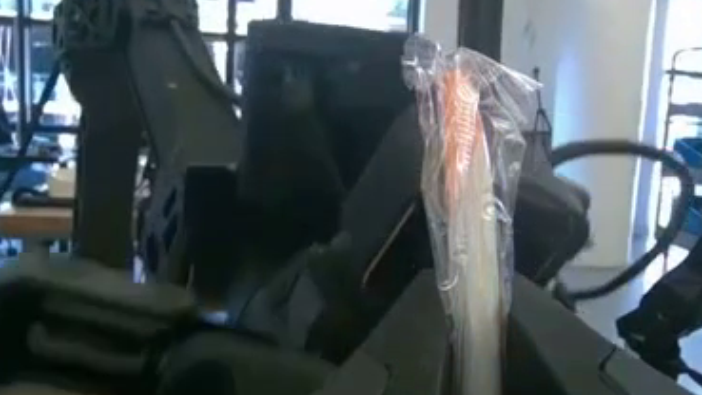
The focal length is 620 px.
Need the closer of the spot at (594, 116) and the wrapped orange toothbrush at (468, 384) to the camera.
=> The wrapped orange toothbrush at (468, 384)
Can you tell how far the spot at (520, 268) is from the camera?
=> 6.0in
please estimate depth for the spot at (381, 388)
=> 2.5in
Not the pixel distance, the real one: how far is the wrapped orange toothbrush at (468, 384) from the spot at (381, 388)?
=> 0.9in
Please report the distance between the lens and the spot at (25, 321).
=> 4.5in
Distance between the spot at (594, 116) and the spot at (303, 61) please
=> 178.1in
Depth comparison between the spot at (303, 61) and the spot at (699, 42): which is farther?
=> The spot at (699, 42)
